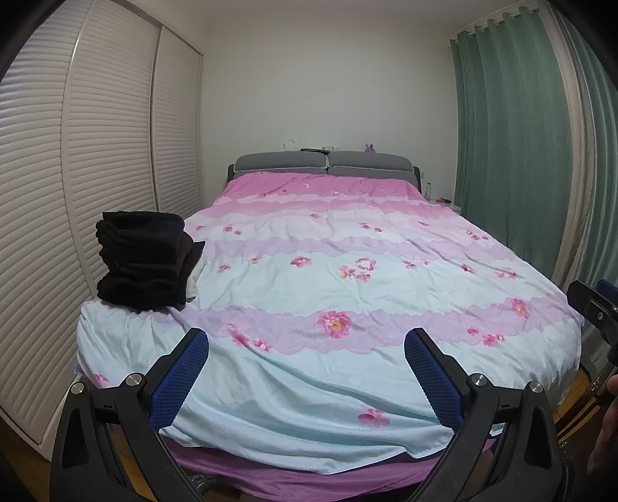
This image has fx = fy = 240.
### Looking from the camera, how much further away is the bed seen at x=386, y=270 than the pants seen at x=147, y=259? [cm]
Looks like 17.1 cm.

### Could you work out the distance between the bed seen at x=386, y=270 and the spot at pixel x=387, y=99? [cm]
I'd say 234.8 cm.

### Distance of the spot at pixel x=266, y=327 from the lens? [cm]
It's about 51.3 cm away.

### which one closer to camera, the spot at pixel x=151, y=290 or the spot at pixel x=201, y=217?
The spot at pixel x=151, y=290 is closer.

